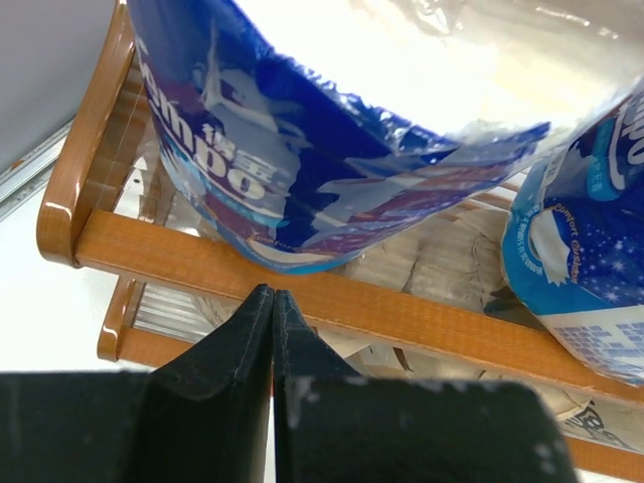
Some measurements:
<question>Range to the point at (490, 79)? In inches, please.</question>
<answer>Approx. 2.6in</answer>
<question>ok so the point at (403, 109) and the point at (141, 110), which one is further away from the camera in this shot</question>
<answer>The point at (141, 110)</answer>
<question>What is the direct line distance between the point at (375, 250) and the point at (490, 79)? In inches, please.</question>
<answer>Approx. 5.4in</answer>
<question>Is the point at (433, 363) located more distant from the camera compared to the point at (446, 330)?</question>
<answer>Yep</answer>
